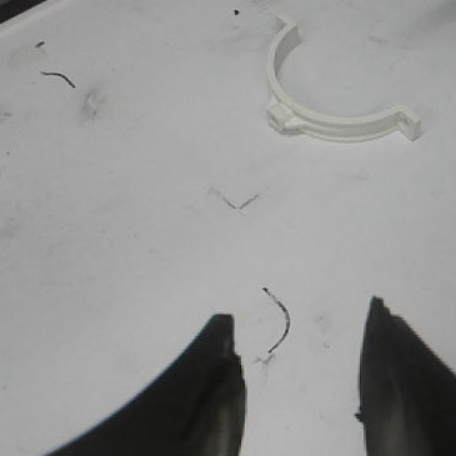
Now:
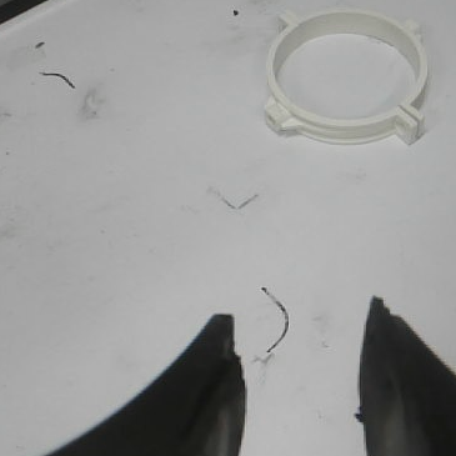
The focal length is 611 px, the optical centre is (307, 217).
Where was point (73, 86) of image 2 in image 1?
[73, 86]
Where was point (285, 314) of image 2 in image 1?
[286, 314]
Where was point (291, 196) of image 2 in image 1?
[292, 196]
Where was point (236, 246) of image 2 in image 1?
[237, 246]
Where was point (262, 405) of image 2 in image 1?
[263, 405]
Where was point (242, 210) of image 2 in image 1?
[243, 210]
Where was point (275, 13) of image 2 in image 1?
[274, 12]
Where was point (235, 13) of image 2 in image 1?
[236, 12]
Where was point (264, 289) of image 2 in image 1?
[265, 289]
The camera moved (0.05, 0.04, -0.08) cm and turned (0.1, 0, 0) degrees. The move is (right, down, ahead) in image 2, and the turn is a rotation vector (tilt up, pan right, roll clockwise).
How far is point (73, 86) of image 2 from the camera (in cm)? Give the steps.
Match in image 1: (73, 86)
Lens distortion: small
Corrected for the turn = (73, 86) rotated by (-0.1, 0, 0) degrees = (73, 87)
Parallax in y = 87 - 86 = 1 px, too small to triangulate
Depth by eye: about 47.4 cm
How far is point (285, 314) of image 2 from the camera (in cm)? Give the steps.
Match in image 1: (286, 314)
Lens distortion: small
Corrected for the turn = (286, 314) rotated by (-0.1, 0, 0) degrees = (286, 315)
Parallax in x = 286 - 285 = 1 px, too small to triangulate
Depth by eye: about 37.0 cm
